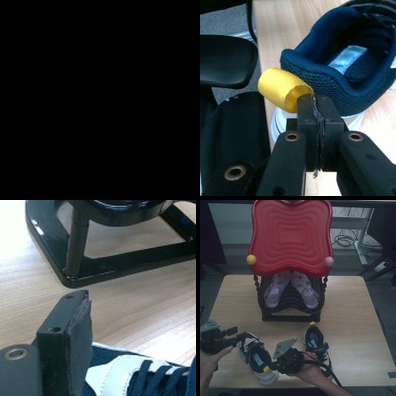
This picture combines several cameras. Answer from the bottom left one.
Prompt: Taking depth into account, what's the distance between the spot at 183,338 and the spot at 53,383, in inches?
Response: ~8.7 inches

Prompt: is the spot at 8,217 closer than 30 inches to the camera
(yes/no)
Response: yes

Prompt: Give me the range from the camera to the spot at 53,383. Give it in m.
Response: ~0.082 meters

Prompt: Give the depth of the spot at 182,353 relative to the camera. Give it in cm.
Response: ~25.8 centimeters

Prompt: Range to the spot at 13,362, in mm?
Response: ~72 millimeters

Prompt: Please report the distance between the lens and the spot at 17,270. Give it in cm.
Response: ~29.2 centimeters

